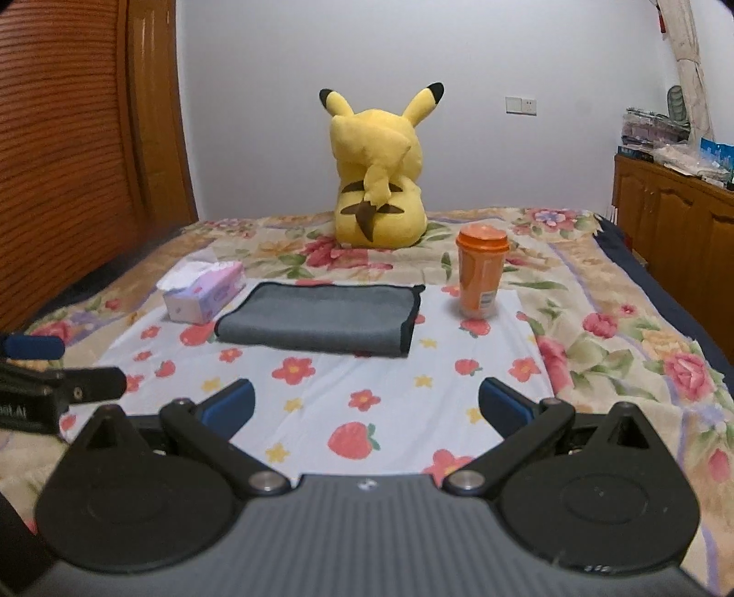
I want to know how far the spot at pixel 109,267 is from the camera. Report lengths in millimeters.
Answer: about 726 mm
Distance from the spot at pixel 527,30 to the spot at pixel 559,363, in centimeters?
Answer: about 174.1 cm
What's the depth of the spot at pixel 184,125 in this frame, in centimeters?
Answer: about 167.8 cm
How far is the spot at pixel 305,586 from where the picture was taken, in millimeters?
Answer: about 32 mm
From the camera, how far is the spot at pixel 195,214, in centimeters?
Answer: about 190.2 cm
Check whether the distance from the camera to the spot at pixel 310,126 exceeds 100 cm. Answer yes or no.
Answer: yes
